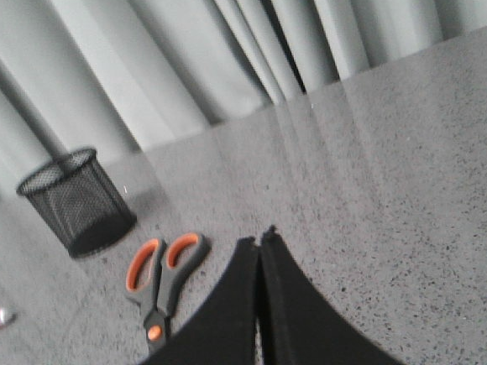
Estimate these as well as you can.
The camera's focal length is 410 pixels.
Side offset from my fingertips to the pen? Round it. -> I'd say 10 inches to the left.
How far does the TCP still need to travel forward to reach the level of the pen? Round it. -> 9 inches along the approach axis.
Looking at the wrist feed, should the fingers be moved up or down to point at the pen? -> Looks like down.
